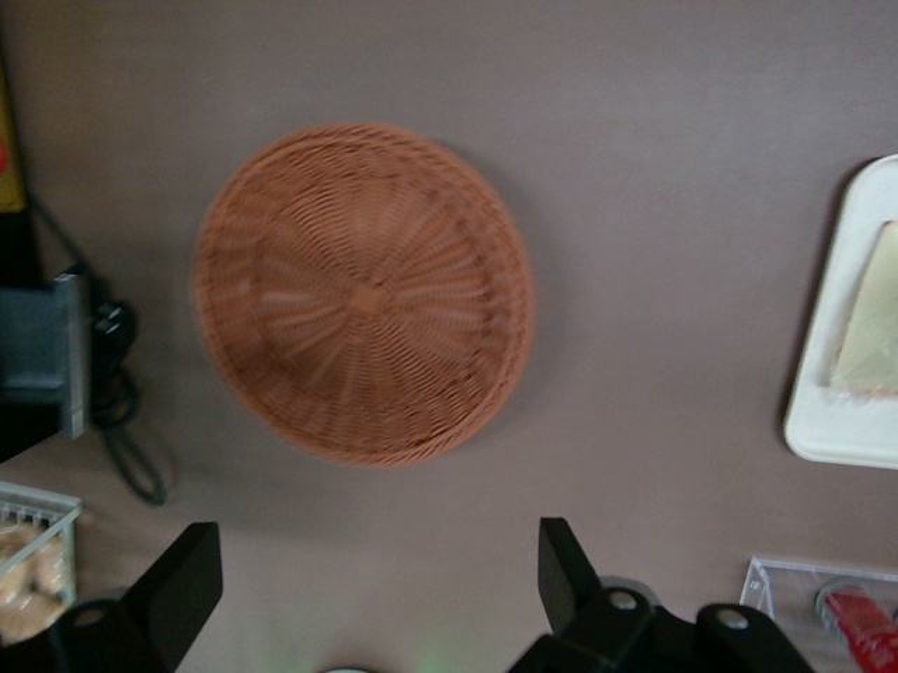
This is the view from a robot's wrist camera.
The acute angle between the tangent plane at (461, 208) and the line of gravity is 30°.
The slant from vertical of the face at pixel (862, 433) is 89°.
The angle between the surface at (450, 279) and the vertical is 88°.
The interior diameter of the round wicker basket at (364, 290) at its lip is 10.8 inches.
